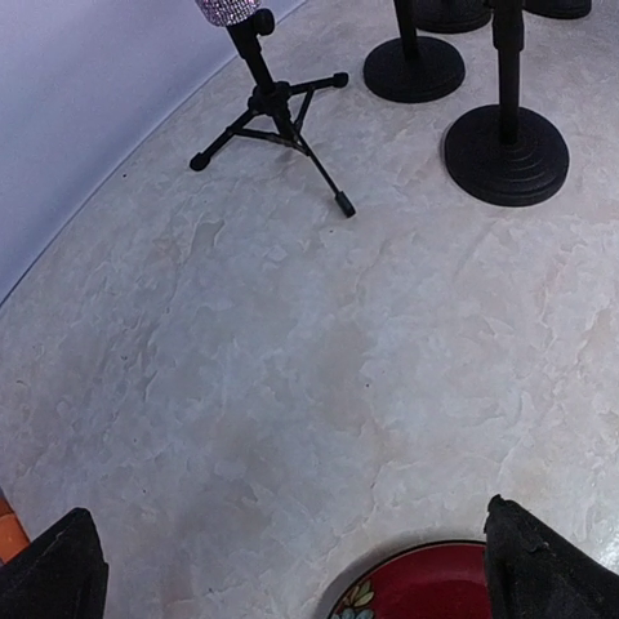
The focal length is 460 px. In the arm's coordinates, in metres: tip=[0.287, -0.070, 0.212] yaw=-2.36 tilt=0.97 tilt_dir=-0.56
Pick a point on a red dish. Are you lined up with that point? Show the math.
Red dish: at (433, 580)
Where the gripper would land, going straight down: (392, 525)
Gap right in the picture ≈ 0.025 m
Gap up in the picture ≈ -0.039 m
Picture right, in the arm's axes = (cos(yaw), sin(yaw)) = (cos(-2.36), sin(-2.36)) = (-0.710, -0.704)
Picture up, in the arm's axes = (-sin(yaw), cos(yaw)) = (0.704, -0.710)
Move = gap right × picture right + gap up × picture up = 0.025 × (-0.710, -0.704) + (-0.039) × (0.704, -0.710) = (-0.045, 0.010) m
Target = tip + move = (0.287, -0.070) + (-0.045, 0.010) = (0.242, -0.060) m
Length of the move = √((-0.045)² + 0.010²) = 0.046 m
Lined up (within 0.02 m)? 0.046 ≥ 0.02, so no
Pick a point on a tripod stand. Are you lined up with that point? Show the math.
Tripod stand: at (270, 97)
Where the gripper would land, going straight down: (392, 525)
Gap right in the picture ≈ -0.052 m
Gap up in the picture ≈ 0.331 m
Picture right, in the arm's axes = (cos(yaw), sin(yaw)) = (cos(-2.36), sin(-2.36)) = (-0.710, -0.704)
Picture up, in the arm's axes = (-sin(yaw), cos(yaw)) = (0.704, -0.710)
Move = gap right × picture right + gap up × picture up = -0.052 × (-0.710, -0.704) + 0.331 × (0.704, -0.710) = (0.270, -0.198) m
Target = tip + move = (0.287, -0.070) + (0.270, -0.198) = (0.557, -0.268) m
Length of the move = √(0.270² + (-0.198)²) = 0.335 m
Lined up (within 0.02 m)? 0.335 ≥ 0.02, so no
